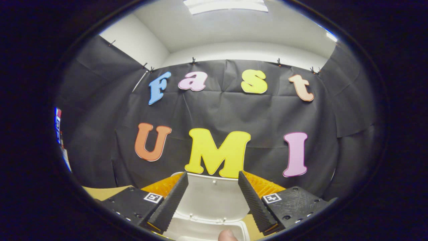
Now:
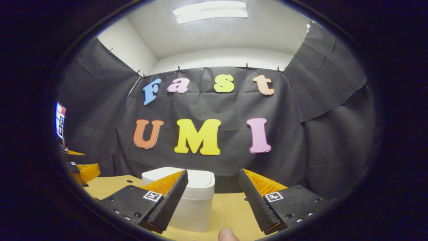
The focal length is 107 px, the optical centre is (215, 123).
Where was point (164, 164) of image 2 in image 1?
hidden
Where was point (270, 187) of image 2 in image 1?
on the gripper
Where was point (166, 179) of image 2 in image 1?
on the gripper
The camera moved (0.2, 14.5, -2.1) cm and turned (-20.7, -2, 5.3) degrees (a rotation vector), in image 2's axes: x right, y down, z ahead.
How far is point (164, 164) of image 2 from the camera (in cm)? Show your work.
Match in image 1: hidden, so can't triangulate
Estimated depth ~ 55.7 cm
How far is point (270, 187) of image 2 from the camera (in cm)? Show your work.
Match in image 1: it moves with the camera, so can't triangulate
Estimated depth ~ 7.1 cm
